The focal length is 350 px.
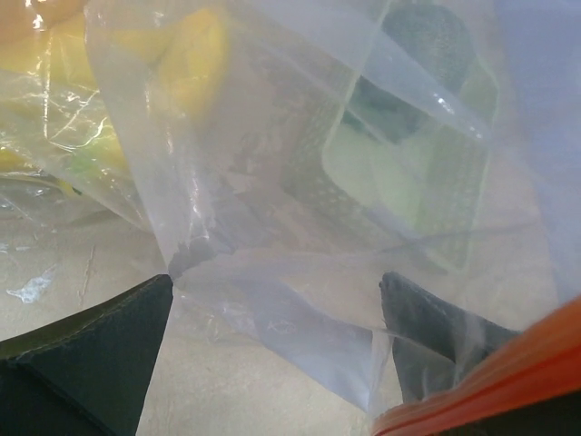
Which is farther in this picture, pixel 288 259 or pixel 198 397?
pixel 288 259

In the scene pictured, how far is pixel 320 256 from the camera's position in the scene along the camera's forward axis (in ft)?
1.15

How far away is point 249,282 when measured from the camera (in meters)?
0.32

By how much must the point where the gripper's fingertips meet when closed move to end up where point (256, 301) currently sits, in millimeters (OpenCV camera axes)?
(-26, 47, 168)

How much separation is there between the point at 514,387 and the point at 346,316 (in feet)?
0.94

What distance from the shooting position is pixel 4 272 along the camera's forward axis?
227 mm

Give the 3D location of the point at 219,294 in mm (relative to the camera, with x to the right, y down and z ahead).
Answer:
(-65, 63, 302)

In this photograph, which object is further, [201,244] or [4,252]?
[201,244]

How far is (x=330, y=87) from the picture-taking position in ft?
1.24

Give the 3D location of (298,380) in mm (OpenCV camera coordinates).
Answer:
(3, 150, 333)

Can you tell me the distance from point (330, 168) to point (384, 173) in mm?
66

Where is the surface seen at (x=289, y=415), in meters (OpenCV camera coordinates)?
(-0.006, 0.179, 0.323)

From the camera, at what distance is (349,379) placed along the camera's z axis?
1.155ft

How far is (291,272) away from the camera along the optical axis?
335mm

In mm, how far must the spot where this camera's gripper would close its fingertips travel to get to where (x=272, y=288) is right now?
179

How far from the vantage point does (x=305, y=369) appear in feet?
1.11

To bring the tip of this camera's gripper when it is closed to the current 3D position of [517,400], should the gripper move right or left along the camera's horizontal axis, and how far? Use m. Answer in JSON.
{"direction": "right", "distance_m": 0.046}

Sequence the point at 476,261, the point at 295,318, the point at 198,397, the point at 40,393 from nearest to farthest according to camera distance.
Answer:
1. the point at 40,393
2. the point at 198,397
3. the point at 295,318
4. the point at 476,261

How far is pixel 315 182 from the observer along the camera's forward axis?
1.166 ft

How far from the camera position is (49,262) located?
0.24 meters

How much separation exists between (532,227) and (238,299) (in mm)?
328

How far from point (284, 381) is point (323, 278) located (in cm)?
10.2

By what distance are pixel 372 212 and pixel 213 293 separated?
18.0cm

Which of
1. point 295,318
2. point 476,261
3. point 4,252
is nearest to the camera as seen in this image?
point 4,252

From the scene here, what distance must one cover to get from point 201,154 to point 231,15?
15.3cm

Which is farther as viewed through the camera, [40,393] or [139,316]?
[139,316]

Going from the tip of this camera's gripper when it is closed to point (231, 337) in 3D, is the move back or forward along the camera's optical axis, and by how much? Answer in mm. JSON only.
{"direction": "forward", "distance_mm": 155}
